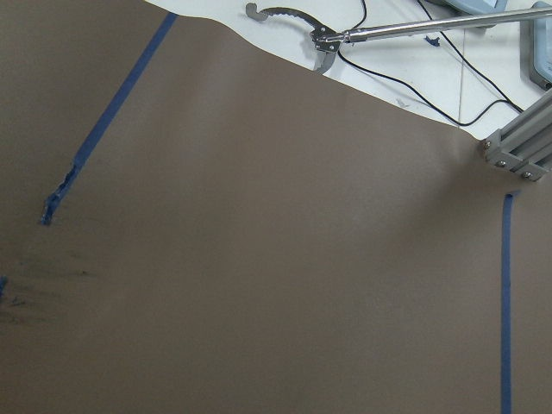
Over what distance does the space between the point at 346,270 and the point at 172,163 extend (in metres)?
0.176

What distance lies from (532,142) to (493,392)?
0.795ft

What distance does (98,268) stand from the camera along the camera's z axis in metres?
0.295

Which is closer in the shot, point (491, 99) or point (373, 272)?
point (373, 272)

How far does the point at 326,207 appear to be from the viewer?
14.45 inches

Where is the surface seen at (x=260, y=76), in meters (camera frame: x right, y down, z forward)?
(-0.016, -0.137, 0.413)

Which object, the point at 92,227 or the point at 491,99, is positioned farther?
the point at 491,99

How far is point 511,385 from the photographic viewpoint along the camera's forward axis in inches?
13.33

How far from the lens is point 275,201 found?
35.7cm

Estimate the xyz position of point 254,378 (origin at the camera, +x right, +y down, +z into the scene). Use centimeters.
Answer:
(-1.6, 12.2, 29.0)

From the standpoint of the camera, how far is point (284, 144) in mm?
385

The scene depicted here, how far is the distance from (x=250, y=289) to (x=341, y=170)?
0.492 feet

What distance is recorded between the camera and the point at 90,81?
0.359m

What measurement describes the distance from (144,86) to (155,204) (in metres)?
0.121

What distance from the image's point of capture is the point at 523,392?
1.112 feet

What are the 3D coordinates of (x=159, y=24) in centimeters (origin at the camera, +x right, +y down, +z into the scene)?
(-11.9, -18.8, 40.7)

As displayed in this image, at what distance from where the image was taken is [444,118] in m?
0.614

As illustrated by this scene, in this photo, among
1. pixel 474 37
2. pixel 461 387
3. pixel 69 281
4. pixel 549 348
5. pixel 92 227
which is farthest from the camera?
pixel 474 37

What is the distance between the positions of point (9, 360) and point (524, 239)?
1.508ft

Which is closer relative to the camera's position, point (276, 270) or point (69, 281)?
point (69, 281)

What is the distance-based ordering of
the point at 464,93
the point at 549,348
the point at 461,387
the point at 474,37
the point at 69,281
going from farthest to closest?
the point at 474,37, the point at 464,93, the point at 549,348, the point at 461,387, the point at 69,281

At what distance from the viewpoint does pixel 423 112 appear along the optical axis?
0.608 meters

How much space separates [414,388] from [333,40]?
47.2 cm
